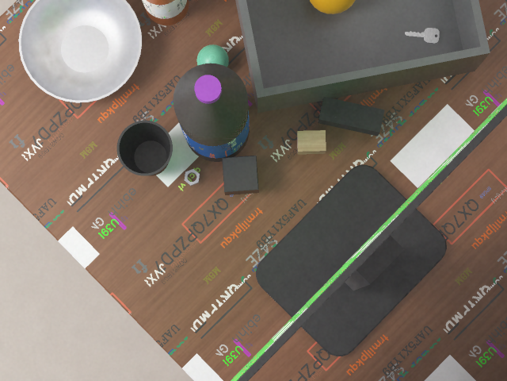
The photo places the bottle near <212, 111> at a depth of 150 cm.
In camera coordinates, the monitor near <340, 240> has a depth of 175 cm.
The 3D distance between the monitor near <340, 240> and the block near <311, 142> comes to 14 cm.
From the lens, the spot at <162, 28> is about 179 cm away.
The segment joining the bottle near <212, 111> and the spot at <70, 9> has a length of 38 cm.
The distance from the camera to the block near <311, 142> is 174 cm.
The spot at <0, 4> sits 267 cm from the camera.
